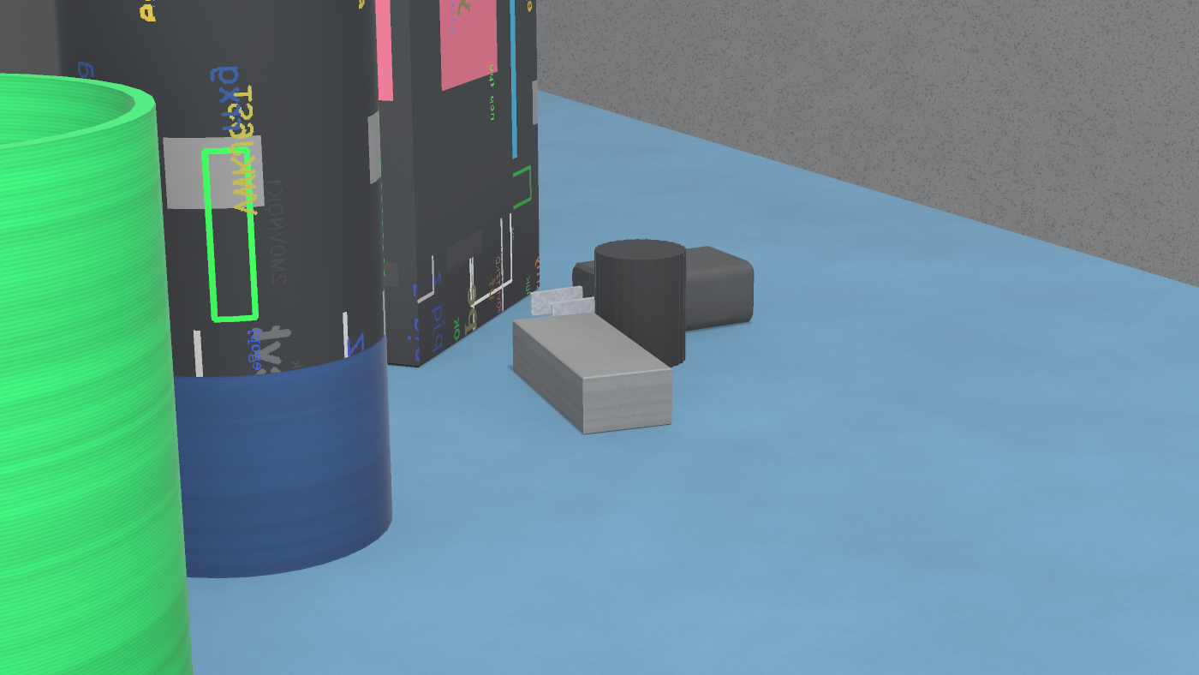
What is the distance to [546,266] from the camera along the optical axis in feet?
2.011

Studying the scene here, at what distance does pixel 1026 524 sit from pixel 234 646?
16.1 cm

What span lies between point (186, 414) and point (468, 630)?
67mm

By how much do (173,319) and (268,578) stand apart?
5.3cm

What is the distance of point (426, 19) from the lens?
1.609ft

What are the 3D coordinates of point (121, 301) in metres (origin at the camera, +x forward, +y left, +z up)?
(0.287, 0.070, 0.005)

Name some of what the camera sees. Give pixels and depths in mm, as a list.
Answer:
- block (593, 373): 452 mm

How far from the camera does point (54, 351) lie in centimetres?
27.6

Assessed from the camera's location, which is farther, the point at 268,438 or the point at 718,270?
the point at 718,270

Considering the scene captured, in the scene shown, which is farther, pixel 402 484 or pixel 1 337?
pixel 402 484

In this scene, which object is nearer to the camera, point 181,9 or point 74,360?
point 74,360

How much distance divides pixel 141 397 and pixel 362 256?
3.36 inches

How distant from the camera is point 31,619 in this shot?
28.1 cm

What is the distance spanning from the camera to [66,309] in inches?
10.89

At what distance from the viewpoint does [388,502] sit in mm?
396

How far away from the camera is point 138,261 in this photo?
0.955 ft

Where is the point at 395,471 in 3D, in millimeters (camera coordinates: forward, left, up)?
(429, 45, -29)

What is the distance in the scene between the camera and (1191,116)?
107.05 inches
